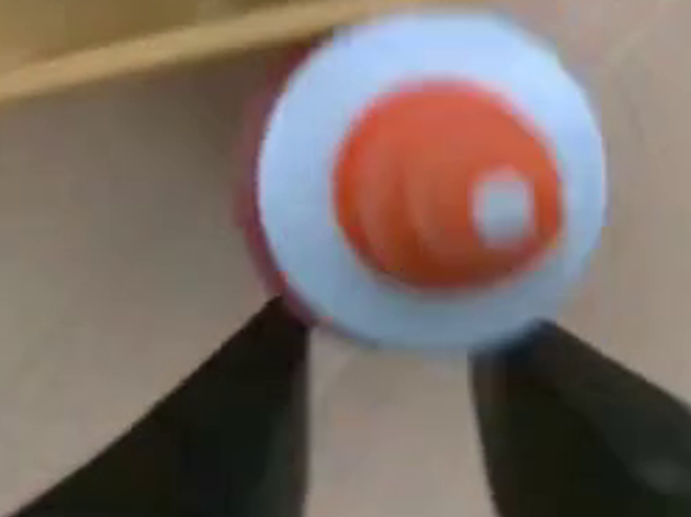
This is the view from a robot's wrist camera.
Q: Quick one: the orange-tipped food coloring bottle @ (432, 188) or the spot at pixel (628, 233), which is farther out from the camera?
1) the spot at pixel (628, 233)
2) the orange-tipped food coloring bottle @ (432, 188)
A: 1)
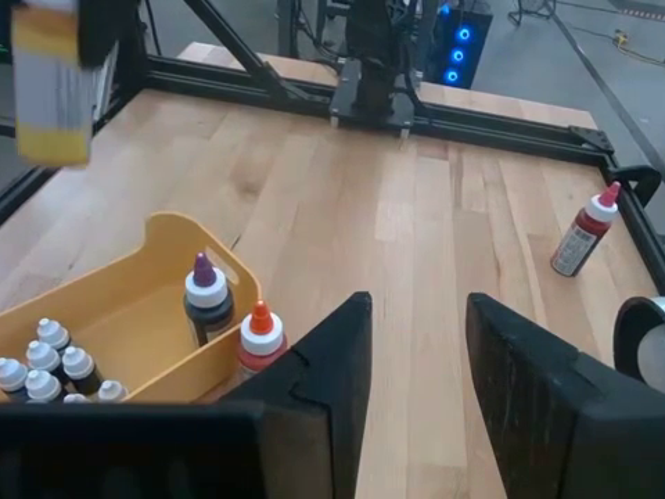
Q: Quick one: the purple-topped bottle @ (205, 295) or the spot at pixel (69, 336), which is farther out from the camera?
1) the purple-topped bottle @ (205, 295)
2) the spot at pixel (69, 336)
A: 2)
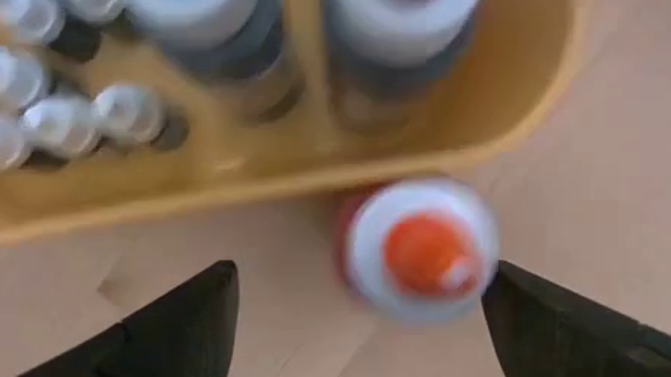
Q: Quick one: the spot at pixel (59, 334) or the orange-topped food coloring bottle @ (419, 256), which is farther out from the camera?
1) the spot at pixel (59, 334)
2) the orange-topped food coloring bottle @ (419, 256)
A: 1)
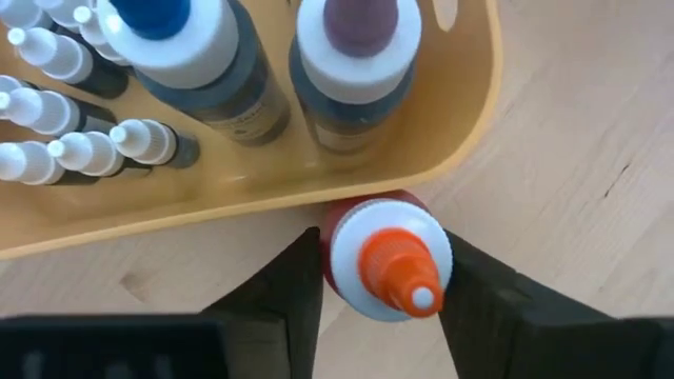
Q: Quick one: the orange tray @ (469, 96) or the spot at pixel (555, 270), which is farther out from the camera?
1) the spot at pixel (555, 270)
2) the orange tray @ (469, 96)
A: 1)
